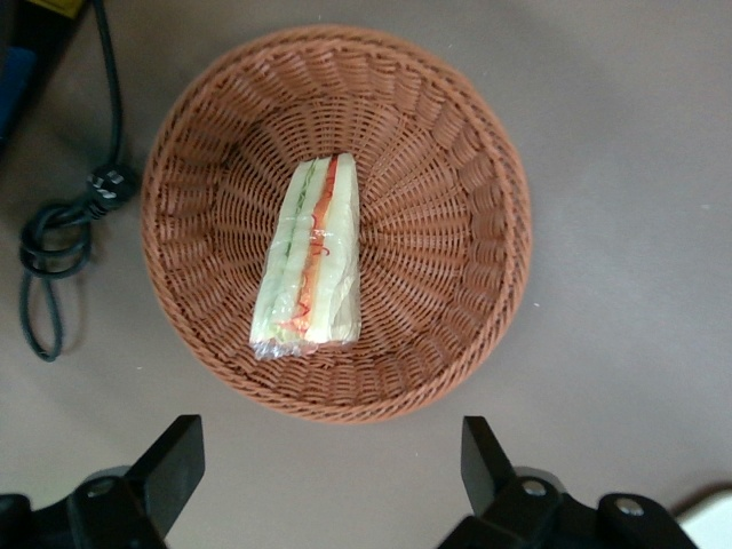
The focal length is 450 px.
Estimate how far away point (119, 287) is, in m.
0.422
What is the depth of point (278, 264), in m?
0.288
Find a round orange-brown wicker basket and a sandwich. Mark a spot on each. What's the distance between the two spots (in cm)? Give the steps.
Round orange-brown wicker basket: pixel (480, 206), depth: about 33.0 cm
Sandwich: pixel (309, 257), depth: about 28.7 cm
Offset across the image: about 12.8 cm
Depth offset = 33.0 - 28.7 = 4.3 cm
Total distance = sqrt(offset across the image^2 + depth offset^2) = sqrt(12.8^2 + 4.3^2) = 13.5 cm
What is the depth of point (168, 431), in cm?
13.3
